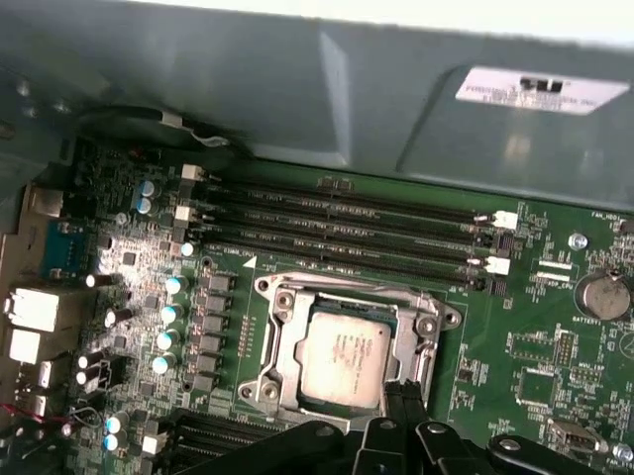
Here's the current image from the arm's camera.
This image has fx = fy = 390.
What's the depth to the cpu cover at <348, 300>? The depth is 0.190 m.
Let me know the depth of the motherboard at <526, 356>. About 0.186 m from the camera.
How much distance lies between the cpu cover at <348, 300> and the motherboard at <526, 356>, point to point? I get 0.089 m.
